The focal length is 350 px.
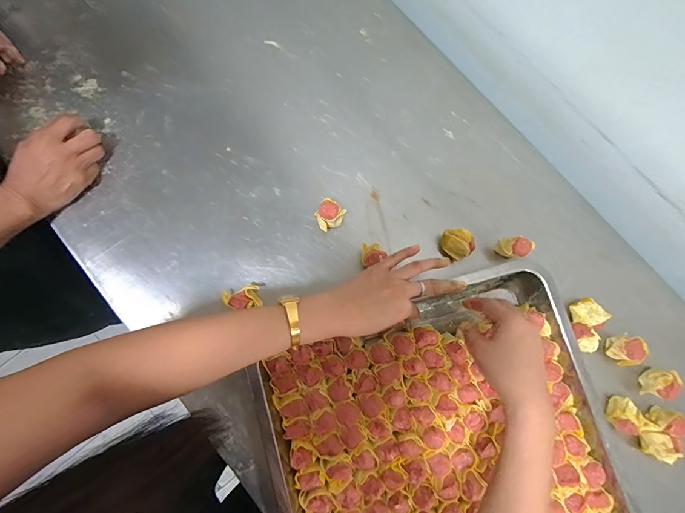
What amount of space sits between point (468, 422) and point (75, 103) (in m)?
0.691

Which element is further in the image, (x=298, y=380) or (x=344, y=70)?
(x=344, y=70)

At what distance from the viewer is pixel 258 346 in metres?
0.333

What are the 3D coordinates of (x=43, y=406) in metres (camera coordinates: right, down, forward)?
(-0.198, 0.099, 0.231)

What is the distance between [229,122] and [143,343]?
1.165 ft

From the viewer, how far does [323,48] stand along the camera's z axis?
53.9 cm

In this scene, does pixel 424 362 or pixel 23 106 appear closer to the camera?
pixel 424 362

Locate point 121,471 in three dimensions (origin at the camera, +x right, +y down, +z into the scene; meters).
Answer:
(-0.385, 0.375, 0.607)

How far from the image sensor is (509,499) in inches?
10.98

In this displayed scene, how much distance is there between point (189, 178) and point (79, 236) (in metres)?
0.166

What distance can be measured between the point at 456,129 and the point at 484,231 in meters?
0.158

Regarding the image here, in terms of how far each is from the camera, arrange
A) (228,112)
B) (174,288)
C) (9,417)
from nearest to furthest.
(9,417)
(174,288)
(228,112)

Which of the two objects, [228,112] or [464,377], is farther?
[228,112]

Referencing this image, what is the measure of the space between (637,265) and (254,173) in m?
0.567

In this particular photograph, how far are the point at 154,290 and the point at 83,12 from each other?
0.485m

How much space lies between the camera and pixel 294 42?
0.542 meters

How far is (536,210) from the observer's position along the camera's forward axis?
53.2 centimetres

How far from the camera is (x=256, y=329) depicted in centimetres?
32.7

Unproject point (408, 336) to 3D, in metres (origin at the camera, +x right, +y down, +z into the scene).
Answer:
(0.082, 0.100, 0.435)

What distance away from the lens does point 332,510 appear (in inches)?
15.78

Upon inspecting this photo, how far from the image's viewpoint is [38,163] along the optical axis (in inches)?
16.94

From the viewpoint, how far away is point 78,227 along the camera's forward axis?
0.478 m

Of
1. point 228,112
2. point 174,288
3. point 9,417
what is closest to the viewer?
point 9,417
